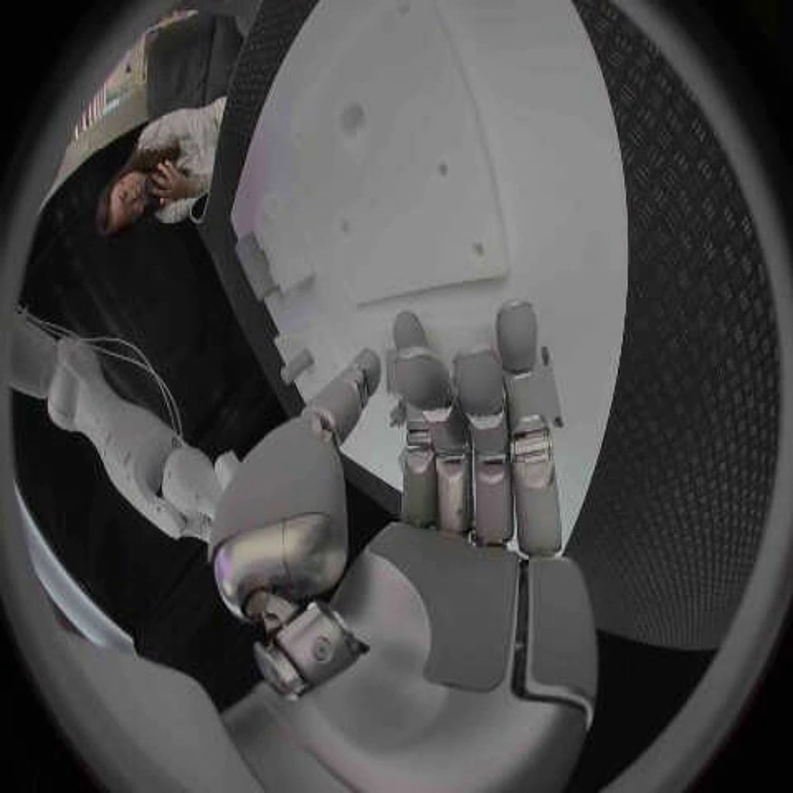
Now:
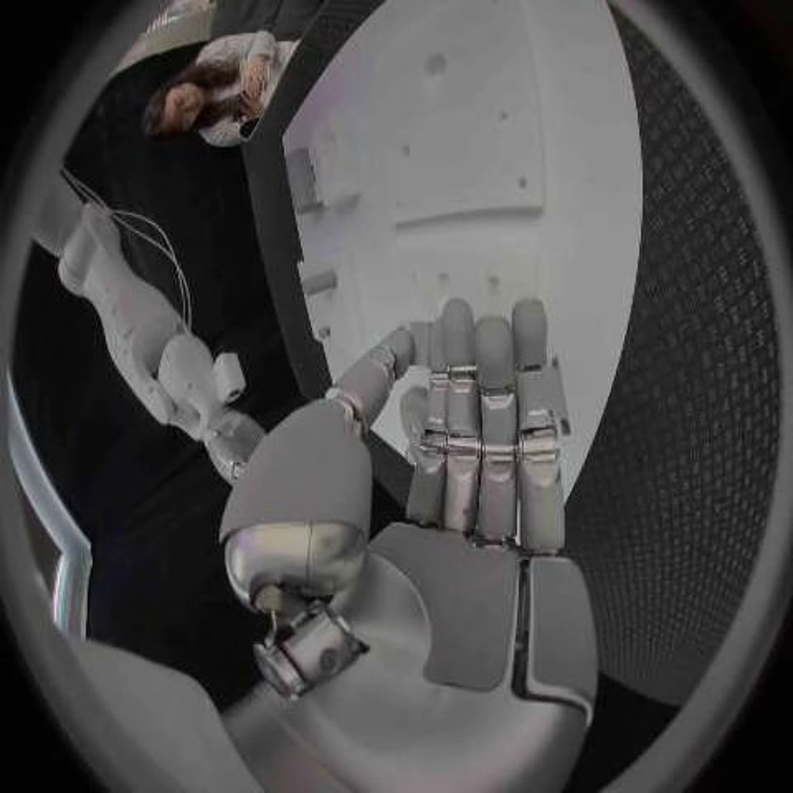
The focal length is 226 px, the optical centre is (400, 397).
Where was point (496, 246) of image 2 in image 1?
[463, 316]
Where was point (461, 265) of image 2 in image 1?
[430, 342]
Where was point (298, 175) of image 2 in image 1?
[251, 265]
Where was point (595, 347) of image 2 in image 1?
[582, 400]
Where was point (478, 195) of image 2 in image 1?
[433, 269]
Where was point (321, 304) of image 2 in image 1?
[306, 382]
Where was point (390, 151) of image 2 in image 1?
[332, 229]
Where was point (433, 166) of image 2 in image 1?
[379, 241]
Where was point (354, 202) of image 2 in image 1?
[311, 281]
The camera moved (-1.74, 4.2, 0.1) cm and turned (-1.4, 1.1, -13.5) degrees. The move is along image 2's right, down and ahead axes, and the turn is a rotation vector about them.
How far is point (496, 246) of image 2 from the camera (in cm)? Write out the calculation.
In image 1: (463, 316)
Lens distortion: too large to triangulate
Depth ≈ 11.5 cm
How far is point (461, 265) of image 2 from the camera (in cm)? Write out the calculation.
In image 1: (430, 342)
Lens distortion: too large to triangulate
Depth ≈ 12.9 cm
